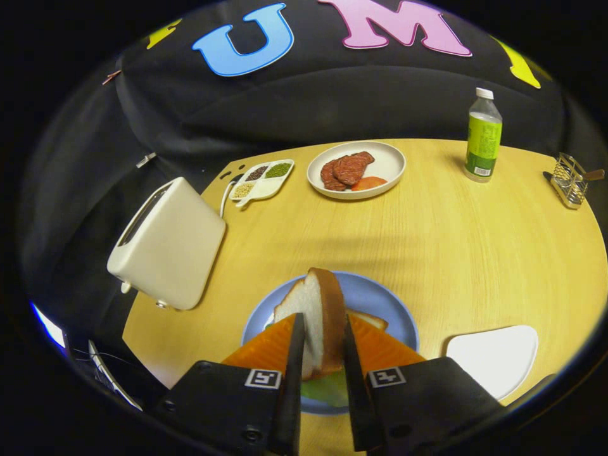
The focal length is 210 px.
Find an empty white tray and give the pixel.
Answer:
(492, 358)

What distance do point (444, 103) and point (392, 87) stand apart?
142 mm

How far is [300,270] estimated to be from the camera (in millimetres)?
286

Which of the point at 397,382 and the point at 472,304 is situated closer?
the point at 397,382

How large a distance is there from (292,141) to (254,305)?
551 millimetres

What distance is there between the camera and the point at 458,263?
202 mm

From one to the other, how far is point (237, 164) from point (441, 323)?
0.730 meters

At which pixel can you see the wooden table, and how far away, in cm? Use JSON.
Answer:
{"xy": [482, 253], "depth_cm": 19.3}

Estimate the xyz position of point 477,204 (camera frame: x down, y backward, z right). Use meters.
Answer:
(-0.049, -0.247, 0.276)

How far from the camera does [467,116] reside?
1.103 feet

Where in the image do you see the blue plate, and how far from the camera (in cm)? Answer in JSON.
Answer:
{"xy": [378, 297], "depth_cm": 20.7}

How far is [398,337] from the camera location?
16.8cm

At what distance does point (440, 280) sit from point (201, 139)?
883mm

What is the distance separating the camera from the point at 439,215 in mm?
264

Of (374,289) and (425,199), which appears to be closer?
(374,289)

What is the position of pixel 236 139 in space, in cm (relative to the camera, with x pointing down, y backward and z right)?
(-36.1, -64.8, -24.5)

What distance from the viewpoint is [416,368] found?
0.056m

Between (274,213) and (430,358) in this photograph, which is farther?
(274,213)

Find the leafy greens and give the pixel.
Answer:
(327, 389)

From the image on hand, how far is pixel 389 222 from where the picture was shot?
29.0 centimetres

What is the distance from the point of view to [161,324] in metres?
0.301
